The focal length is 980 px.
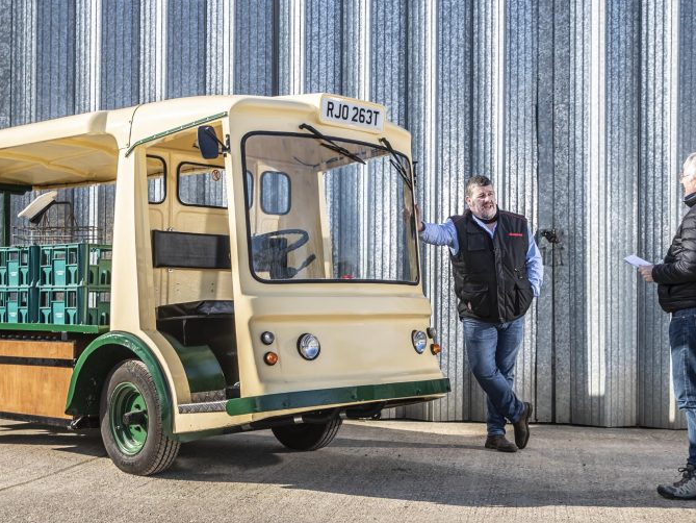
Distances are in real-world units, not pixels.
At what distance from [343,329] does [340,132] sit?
1.31 metres

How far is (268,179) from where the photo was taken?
6.21 metres

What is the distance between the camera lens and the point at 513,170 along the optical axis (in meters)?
9.29

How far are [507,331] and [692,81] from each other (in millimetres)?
3334

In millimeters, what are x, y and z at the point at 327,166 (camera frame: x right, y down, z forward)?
(-140, -636, 6553)

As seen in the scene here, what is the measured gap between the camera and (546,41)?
9.28 meters

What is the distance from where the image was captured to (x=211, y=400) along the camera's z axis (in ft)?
19.5

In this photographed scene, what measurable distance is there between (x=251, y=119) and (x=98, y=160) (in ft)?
7.74

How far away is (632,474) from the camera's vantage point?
21.3ft

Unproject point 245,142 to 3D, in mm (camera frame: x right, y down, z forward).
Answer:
(-632, -730, 5990)

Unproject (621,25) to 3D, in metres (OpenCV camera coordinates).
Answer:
(2.51, -2.16, 9.11)

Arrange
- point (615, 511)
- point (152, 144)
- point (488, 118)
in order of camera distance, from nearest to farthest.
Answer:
point (615, 511) → point (152, 144) → point (488, 118)

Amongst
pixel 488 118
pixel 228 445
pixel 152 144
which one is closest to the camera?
pixel 152 144

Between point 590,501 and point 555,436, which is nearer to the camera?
point 590,501

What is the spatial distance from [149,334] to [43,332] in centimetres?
123

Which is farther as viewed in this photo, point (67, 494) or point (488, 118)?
point (488, 118)

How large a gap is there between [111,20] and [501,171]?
443cm

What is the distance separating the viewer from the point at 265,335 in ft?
18.7

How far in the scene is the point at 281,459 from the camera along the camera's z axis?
6.93 meters

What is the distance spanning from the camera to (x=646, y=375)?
8.88 m

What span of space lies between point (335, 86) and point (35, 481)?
5.13 m

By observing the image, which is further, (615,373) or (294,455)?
(615,373)

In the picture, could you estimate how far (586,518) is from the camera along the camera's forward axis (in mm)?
5182
